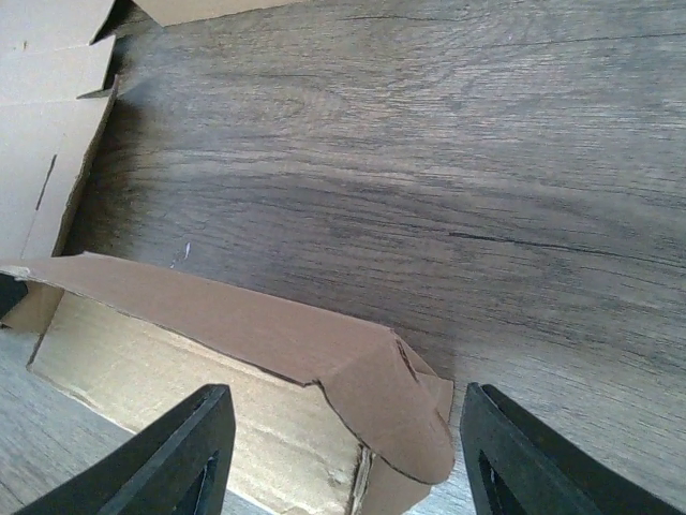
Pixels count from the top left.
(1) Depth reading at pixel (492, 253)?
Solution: 21 centimeters
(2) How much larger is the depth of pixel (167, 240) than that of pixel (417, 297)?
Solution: 10 centimeters
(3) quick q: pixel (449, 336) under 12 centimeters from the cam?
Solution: No
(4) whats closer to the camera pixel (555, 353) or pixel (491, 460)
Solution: Pixel (491, 460)
